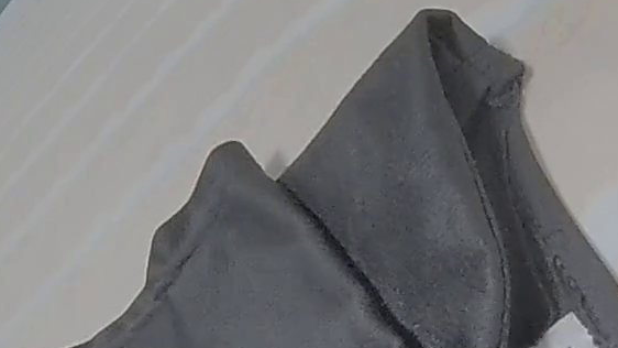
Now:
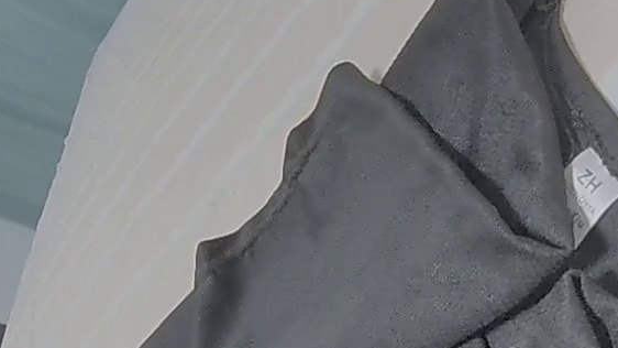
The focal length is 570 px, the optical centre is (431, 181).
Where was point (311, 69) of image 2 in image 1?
[191, 132]
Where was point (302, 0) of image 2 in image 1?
[187, 40]
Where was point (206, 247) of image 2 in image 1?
out of view
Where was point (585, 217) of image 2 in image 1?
out of view
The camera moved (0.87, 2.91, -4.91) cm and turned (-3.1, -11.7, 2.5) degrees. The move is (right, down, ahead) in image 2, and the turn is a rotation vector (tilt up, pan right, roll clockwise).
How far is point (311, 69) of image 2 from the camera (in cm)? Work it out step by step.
In image 1: (191, 132)
Lens distortion: too large to triangulate
Depth ≈ 30.4 cm
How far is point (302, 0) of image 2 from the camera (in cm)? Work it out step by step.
In image 1: (187, 40)
Lens distortion: too large to triangulate
Depth ≈ 36.3 cm
